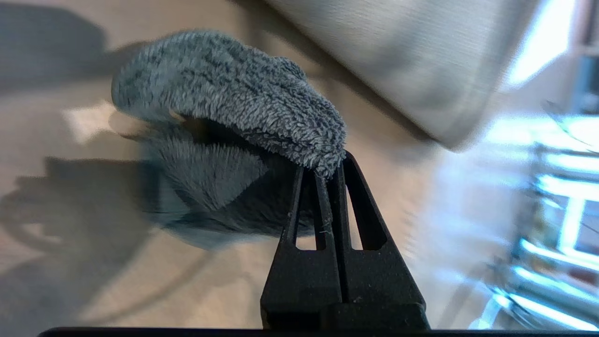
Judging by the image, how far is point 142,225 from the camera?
22.7 cm

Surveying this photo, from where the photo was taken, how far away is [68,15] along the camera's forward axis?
165 mm

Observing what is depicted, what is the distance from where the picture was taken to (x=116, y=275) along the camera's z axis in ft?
0.74

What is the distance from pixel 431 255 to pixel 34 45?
68.2 centimetres

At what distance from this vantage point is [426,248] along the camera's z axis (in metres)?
0.62

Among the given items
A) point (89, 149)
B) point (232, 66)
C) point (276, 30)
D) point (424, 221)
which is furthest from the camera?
point (424, 221)

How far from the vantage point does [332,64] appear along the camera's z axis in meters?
0.32

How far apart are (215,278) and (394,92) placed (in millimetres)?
265

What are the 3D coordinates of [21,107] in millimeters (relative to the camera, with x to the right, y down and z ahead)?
(-147, -34, 160)

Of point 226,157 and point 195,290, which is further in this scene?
point 195,290

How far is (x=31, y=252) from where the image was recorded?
0.18 m

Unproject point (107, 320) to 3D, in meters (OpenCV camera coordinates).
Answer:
(-0.147, 0.113, 0.230)

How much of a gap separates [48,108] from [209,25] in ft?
0.38

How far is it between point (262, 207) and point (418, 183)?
1.466 ft

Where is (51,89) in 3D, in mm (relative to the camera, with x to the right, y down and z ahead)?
(-137, -46, 167)

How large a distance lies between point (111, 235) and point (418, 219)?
494 mm

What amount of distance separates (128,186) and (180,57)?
11.5 cm

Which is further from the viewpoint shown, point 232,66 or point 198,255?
point 198,255

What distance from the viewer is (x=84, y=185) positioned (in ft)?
0.63

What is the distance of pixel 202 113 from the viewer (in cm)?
13.4

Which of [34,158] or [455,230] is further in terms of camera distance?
[455,230]

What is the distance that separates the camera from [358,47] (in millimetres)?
270

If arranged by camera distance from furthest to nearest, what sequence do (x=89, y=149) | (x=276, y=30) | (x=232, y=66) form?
(x=276, y=30), (x=89, y=149), (x=232, y=66)
